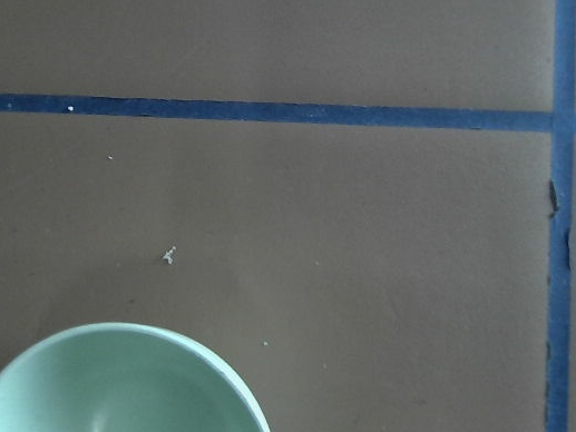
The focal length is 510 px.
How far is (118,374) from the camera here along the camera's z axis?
242mm

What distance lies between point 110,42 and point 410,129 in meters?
0.162

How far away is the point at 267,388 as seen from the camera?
0.256m

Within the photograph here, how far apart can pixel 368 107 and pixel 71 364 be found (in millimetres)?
182

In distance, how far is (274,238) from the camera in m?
0.259

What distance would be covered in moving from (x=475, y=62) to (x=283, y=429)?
203 mm

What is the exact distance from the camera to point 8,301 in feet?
0.880

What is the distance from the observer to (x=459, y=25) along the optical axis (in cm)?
25.4

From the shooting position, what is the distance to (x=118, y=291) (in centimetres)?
26.4

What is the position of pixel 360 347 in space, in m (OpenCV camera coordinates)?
(0.035, 0.064, 0.253)

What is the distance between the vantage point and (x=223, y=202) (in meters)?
0.261

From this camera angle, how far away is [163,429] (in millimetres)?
247

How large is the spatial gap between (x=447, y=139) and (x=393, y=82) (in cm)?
3.9

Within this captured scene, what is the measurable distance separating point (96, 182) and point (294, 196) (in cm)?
10.4

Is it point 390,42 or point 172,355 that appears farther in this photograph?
point 390,42

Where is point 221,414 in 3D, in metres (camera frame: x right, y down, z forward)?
(-0.031, 0.093, 0.244)

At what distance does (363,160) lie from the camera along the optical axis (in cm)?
25.6

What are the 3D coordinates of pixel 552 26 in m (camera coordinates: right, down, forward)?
(0.129, -0.093, 0.251)

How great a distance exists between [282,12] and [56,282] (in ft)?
0.598

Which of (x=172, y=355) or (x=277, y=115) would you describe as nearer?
(x=172, y=355)

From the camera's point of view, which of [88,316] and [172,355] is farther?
[88,316]
